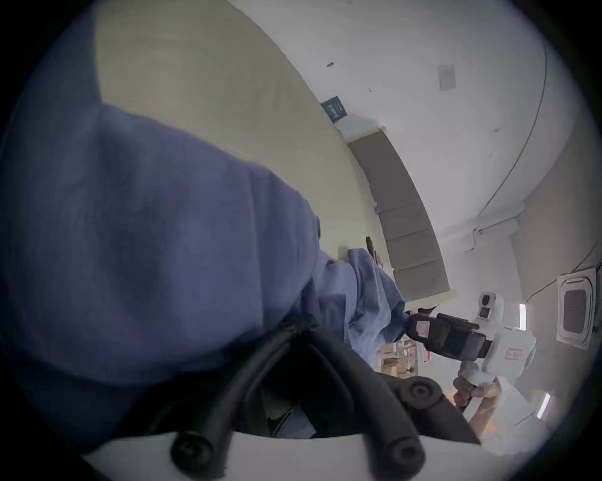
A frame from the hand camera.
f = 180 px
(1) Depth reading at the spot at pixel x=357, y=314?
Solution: Somewhere near 0.193 m.
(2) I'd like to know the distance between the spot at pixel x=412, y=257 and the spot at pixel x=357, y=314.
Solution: roughly 0.740 m
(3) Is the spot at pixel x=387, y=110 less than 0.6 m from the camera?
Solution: no
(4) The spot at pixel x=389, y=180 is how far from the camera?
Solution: Looks like 0.914 m.
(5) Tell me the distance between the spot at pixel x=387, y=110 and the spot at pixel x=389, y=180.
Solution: Looks like 0.587 m.
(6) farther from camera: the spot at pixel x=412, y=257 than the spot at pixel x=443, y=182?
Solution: no
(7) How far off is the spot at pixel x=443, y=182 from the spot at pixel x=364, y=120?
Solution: I'd say 1.540 m.
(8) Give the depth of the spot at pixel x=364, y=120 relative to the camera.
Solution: About 1.037 m from the camera.
